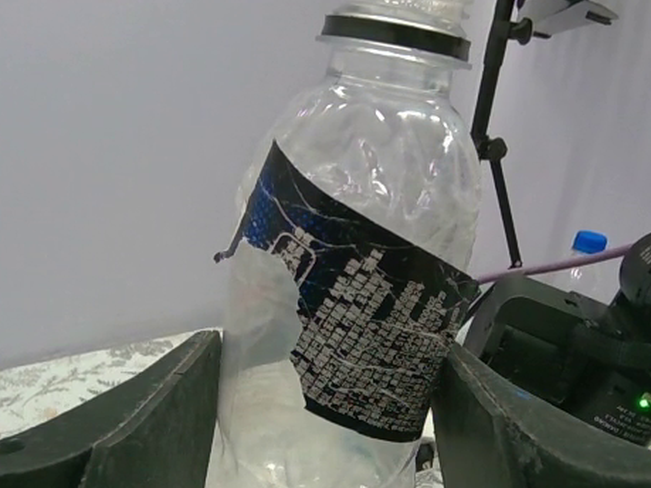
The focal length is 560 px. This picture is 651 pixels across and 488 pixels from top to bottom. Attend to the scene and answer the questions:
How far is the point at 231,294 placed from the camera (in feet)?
0.399

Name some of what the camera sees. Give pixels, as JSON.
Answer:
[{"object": "clear bottle", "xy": [356, 290]}]

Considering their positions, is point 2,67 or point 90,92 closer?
point 2,67

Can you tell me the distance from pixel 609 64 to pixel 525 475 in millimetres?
859

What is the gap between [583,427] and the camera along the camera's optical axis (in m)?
0.082

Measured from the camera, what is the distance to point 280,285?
0.109m

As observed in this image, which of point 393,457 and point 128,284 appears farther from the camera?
point 128,284

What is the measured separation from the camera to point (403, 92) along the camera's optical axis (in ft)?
0.351

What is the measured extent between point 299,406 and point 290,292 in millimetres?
25

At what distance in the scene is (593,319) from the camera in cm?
30.6

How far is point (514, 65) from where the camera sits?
0.915 metres

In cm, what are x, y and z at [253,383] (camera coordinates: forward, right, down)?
(12.0, -1.6, 3.1)

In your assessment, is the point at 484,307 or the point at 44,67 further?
the point at 44,67

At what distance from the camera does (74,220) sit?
2.133 ft

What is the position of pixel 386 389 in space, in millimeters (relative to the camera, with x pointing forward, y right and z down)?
(111, 12, 30)

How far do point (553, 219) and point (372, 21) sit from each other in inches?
33.59

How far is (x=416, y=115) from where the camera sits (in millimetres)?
106

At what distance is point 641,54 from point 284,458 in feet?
2.715
